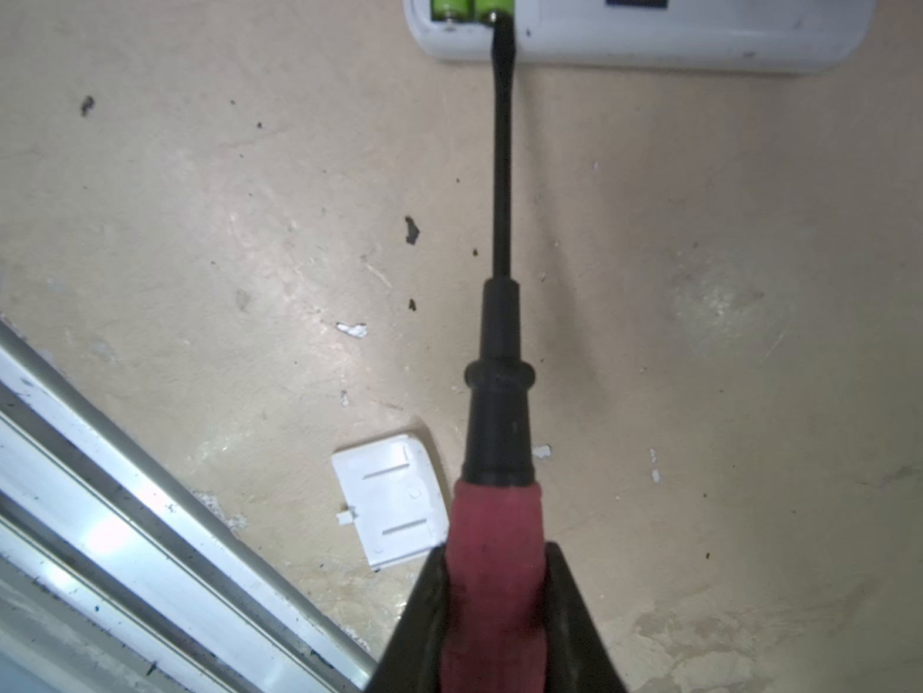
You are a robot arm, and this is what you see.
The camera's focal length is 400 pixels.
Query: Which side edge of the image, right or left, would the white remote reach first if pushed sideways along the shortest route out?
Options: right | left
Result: right
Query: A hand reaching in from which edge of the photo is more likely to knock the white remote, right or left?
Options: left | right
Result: right
